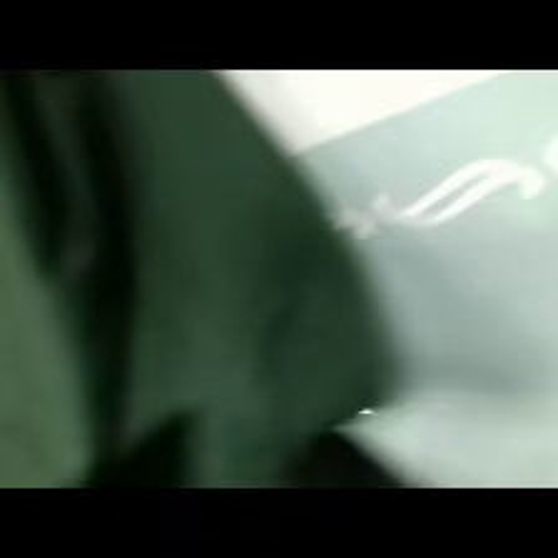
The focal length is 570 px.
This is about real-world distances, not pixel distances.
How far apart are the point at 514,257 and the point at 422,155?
31 millimetres

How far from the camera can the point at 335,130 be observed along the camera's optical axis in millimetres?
131

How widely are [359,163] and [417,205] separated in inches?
0.65

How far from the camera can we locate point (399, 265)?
0.142 meters

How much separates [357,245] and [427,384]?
0.046 metres

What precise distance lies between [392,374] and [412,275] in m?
0.033

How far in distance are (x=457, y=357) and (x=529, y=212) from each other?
0.143 ft

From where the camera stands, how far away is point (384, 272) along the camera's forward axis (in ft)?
0.475

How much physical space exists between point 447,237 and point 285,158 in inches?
1.69

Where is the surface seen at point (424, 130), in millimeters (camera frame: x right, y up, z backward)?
(39, 38, -122)

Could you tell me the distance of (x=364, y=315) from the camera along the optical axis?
0.500 feet

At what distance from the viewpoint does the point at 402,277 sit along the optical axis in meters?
0.143

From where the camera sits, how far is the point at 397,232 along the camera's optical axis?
137mm

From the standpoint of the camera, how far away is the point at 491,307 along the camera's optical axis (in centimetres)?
13.5

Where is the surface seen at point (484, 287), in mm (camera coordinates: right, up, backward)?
(57, 5, -134)

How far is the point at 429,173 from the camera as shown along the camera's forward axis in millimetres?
126

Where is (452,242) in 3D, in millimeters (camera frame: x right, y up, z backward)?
(48, 15, -132)

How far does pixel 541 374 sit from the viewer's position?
139 millimetres
